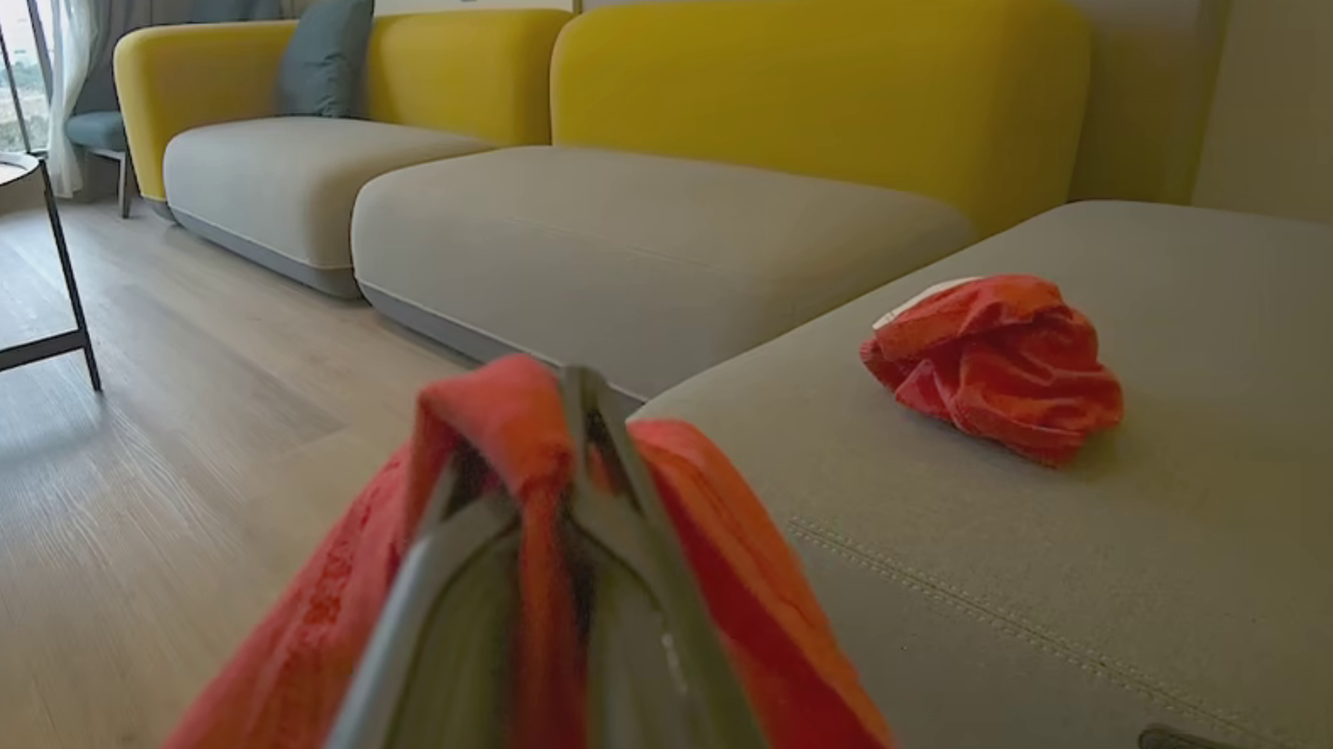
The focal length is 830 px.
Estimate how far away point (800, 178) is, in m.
1.437
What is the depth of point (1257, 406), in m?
0.590
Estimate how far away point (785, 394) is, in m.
0.664
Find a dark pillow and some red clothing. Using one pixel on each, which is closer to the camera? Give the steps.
Dark pillow: at (327, 48), depth ≈ 260.8 cm
Red clothing: at (981, 357), depth ≈ 54.2 cm
Compare the depths: 54.2 < 260.8
Closer: red clothing
